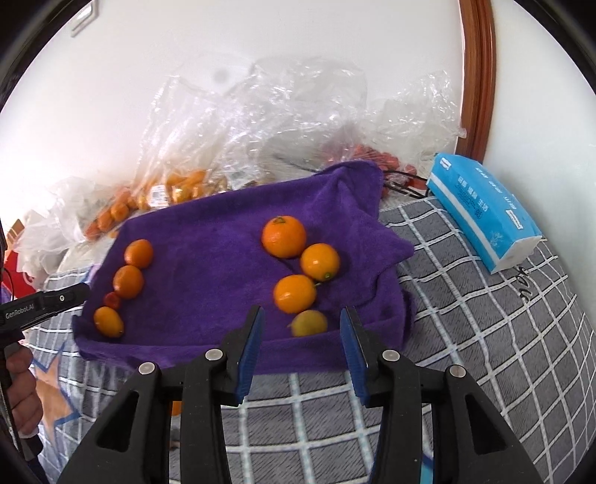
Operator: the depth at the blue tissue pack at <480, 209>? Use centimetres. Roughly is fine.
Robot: 19 cm
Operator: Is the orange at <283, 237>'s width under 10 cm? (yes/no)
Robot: Yes
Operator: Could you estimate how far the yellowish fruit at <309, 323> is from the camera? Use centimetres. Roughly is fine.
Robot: 16 cm
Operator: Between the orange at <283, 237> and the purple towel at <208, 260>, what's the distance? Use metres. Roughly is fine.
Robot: 0.10 m
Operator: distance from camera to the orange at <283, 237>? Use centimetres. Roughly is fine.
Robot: 22 cm
